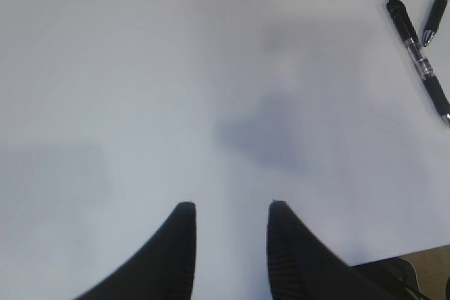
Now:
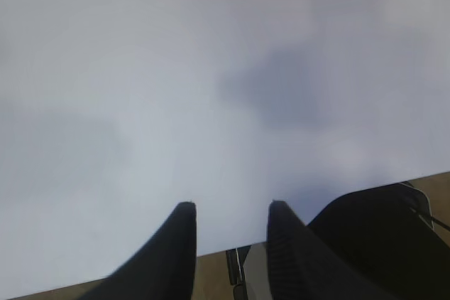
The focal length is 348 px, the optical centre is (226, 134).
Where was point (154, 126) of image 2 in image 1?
[143, 202]
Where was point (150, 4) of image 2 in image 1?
[147, 89]
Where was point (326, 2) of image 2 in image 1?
[305, 91]
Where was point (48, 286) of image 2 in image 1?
out of view
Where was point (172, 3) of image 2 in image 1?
[167, 88]
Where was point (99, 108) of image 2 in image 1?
[91, 183]
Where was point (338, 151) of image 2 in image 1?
[320, 228]
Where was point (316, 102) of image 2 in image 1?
[298, 180]
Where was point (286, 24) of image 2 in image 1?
[270, 109]
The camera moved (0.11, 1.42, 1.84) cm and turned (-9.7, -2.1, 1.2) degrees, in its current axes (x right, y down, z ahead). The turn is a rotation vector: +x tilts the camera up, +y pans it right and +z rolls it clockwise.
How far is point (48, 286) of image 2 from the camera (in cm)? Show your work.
In image 1: out of view, so can't triangulate
Depth ≈ 28.7 cm
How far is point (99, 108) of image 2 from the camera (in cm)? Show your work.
In image 1: (91, 183)
Lens distortion: small
Corrected for the turn = (91, 183) rotated by (9.7, 2.1, -1.2) degrees = (107, 126)
Parallax in y = 126 − 108 = 18 px
Pixels from centre = 126 − 134 = -8 px
Depth = (focal length × move down − pixels from centre × move ahead) ÷ parallax = (348 × 1.42 − (-8) × 1.84) ÷ 18 = (494.16 − (-14.72)) ÷ 18 = 508.88 ÷ 18 = 28.3 cm
